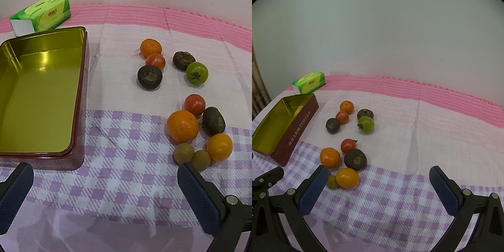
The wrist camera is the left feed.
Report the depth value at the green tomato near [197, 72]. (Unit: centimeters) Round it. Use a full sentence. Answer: The range from the camera to the green tomato near [197, 72] is 24 centimeters.
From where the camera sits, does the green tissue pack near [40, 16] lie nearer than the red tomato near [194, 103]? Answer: no
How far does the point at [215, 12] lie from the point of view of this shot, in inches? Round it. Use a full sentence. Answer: The estimated depth of the point at [215, 12] from the camera is 16 inches.
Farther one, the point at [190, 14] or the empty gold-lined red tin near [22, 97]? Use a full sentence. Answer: Of the point at [190, 14] and the empty gold-lined red tin near [22, 97], the camera is farther from the point at [190, 14].
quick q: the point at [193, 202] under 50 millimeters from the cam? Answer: no
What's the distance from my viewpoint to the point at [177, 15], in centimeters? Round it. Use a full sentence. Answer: The camera sees the point at [177, 15] at a depth of 40 centimeters.
